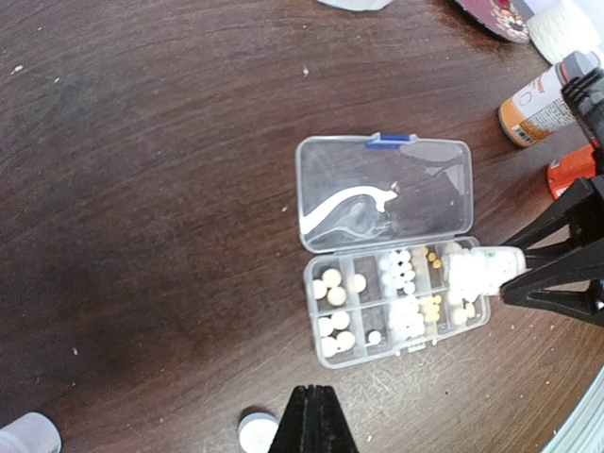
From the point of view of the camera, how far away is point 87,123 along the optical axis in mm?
175

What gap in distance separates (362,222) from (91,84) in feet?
0.741

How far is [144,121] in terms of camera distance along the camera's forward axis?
186 mm

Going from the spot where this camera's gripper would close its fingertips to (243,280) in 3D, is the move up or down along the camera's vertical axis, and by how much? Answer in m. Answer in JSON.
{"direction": "up", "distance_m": 0.027}

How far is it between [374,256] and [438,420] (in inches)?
5.23

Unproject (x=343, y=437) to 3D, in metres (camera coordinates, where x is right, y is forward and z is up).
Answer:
(0.008, 0.066, -0.049)

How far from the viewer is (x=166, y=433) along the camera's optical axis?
6.00 inches

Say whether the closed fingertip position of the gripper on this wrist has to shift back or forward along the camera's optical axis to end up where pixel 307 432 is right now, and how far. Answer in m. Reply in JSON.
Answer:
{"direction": "back", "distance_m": 0.026}

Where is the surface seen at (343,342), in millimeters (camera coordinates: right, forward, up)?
(20, 186, -65)

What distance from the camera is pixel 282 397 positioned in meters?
0.174

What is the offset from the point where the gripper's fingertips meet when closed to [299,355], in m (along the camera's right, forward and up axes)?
(-0.007, 0.088, -0.018)

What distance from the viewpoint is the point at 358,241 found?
0.204m

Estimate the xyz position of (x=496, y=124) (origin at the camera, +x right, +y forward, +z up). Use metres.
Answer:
(0.186, 0.266, 0.112)

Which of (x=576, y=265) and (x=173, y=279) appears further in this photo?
(x=173, y=279)

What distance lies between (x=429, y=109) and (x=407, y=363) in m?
0.205

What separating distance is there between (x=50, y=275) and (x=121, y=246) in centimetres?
5.5

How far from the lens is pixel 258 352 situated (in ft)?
0.578

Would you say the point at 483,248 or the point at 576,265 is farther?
the point at 483,248

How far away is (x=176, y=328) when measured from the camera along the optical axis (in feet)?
0.550

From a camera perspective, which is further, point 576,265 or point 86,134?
point 86,134

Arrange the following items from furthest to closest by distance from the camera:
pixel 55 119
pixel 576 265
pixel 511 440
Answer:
pixel 511 440
pixel 55 119
pixel 576 265

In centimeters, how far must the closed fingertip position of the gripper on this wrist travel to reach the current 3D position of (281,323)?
9.2

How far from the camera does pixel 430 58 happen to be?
261 mm

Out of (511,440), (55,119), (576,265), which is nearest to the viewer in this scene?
(576,265)

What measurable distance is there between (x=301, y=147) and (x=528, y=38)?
38.4cm

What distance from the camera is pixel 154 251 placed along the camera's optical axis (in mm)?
173

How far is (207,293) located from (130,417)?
0.094 meters
